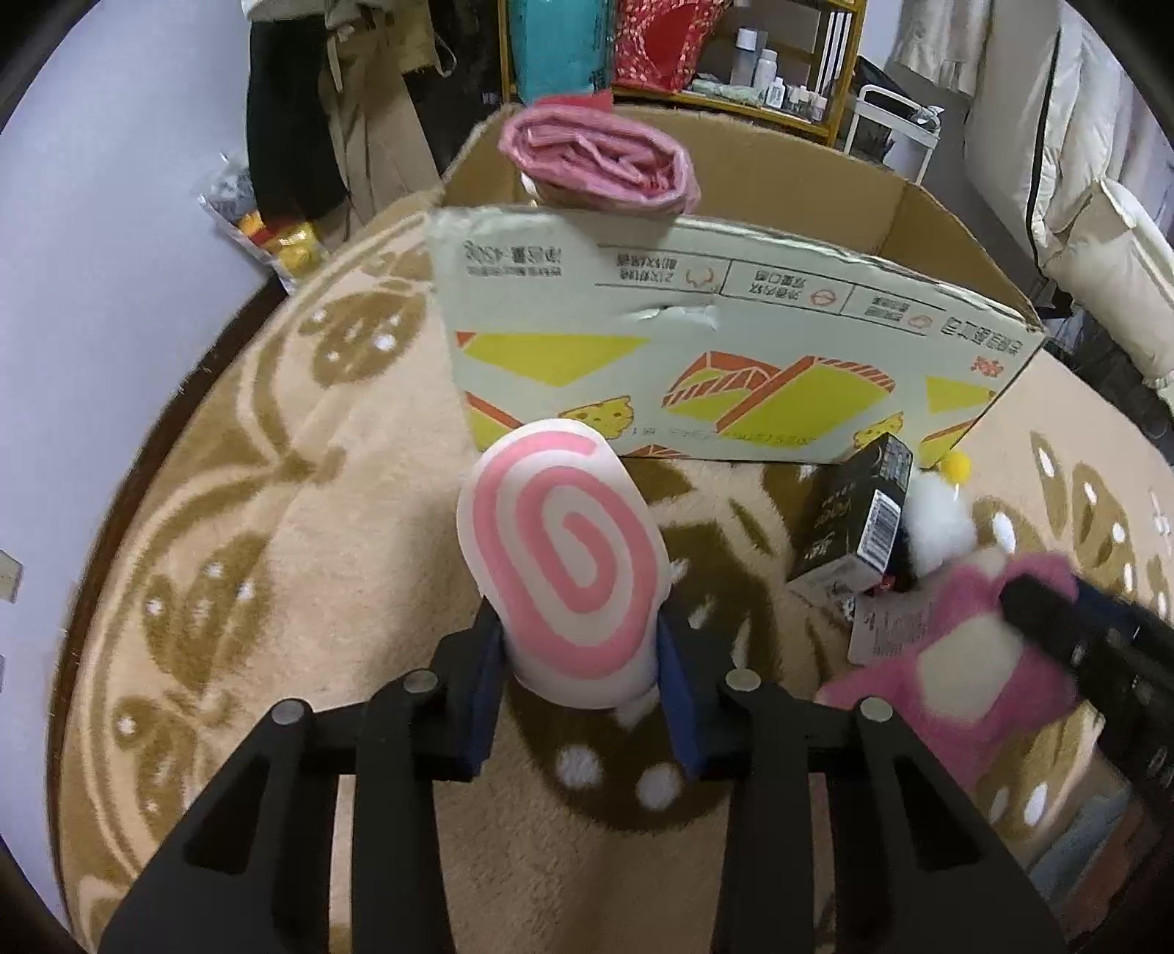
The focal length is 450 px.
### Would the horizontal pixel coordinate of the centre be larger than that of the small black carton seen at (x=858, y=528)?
no

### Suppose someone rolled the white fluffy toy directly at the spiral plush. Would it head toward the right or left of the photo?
left

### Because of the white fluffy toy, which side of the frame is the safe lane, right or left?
left

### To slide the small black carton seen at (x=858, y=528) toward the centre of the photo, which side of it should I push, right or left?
right

